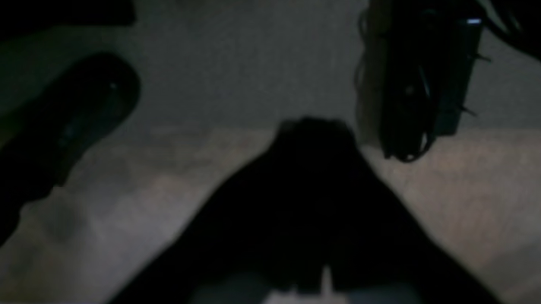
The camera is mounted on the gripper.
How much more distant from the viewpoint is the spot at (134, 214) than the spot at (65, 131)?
0.187 m.
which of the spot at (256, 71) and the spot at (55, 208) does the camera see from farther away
The spot at (55, 208).
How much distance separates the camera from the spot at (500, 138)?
0.662 m.
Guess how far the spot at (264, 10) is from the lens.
0.590 m.
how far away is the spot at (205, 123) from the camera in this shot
0.713 m.
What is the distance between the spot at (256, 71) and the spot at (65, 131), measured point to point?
0.313 m.
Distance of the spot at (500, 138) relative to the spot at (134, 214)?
0.704 m.
